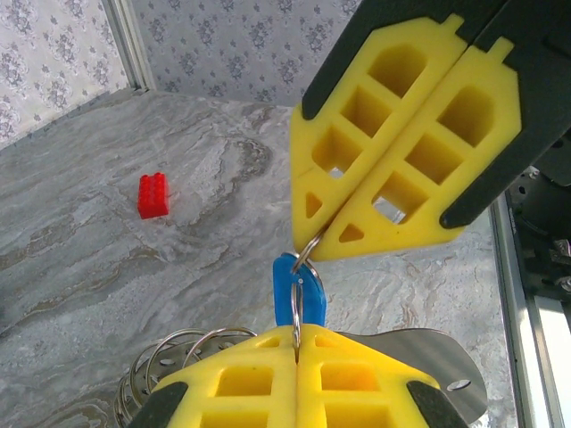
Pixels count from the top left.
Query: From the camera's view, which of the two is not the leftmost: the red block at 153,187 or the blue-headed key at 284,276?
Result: the blue-headed key
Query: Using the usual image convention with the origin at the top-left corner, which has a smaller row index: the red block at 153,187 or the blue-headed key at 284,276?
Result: the red block
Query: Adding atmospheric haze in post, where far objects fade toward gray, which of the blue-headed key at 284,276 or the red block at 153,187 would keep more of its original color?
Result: the blue-headed key
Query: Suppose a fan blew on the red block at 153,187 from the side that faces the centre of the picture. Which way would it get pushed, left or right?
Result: left
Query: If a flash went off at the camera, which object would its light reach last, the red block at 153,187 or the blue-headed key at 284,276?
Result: the red block
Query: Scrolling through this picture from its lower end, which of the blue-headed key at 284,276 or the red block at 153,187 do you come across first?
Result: the blue-headed key
